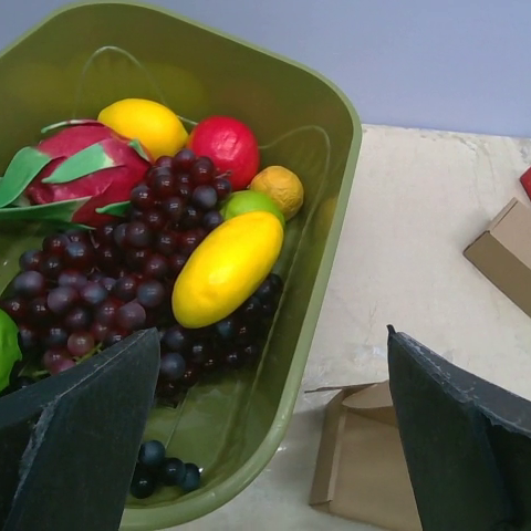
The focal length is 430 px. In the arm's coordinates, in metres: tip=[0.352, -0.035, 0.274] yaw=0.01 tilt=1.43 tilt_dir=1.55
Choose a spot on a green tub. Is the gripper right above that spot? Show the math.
Green tub: pixel (154, 54)
Spot straight below the gripper: (213, 460)
Gap right in the image ≈ -0.102 m
Gap up in the image ≈ 0.339 m
Image right, in the arm's axes = (cos(yaw), sin(yaw)) = (cos(0.01), sin(0.01)) = (1.000, 0.010)
Image up, in the arm's axes = (-sin(yaw), cos(yaw)) = (-0.010, 1.000)
Move = gap right * image right + gap up * image up = -0.102 * (1.000, 0.010) + 0.339 * (-0.010, 1.000) = (-0.105, 0.338) m
Target = tip + move = (0.352, -0.035) + (-0.105, 0.338) = (0.247, 0.303) m
Length of the move = sqrt((-0.105)^2 + 0.338^2) = 0.354 m
Lined up (within 0.02 m)? 0.354 >= 0.02, so no
